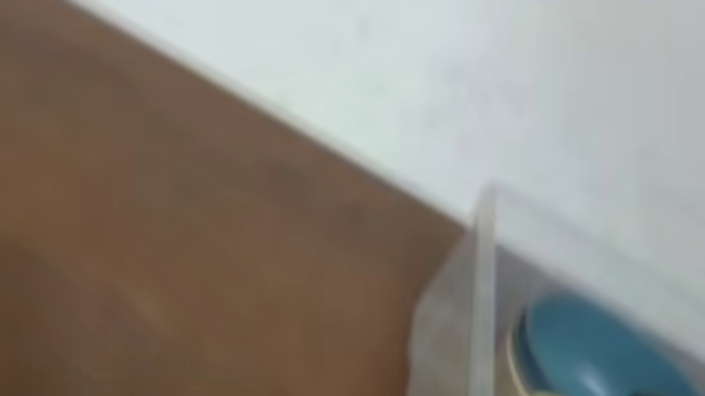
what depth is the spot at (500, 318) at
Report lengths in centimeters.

56.8 centimeters

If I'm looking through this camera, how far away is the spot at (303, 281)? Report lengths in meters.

0.604 meters

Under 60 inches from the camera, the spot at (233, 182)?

yep

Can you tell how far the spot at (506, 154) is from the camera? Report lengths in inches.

30.3 inches

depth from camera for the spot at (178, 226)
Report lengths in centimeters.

57.2 centimeters

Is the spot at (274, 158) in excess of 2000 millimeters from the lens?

nope

